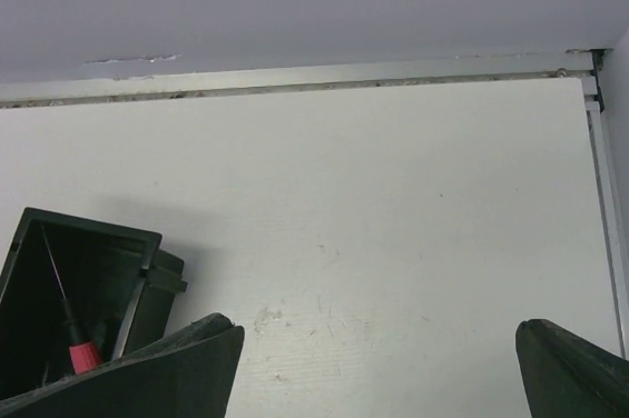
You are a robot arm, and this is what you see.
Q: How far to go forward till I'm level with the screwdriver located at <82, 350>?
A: 130 millimeters
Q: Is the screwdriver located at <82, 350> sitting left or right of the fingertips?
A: left
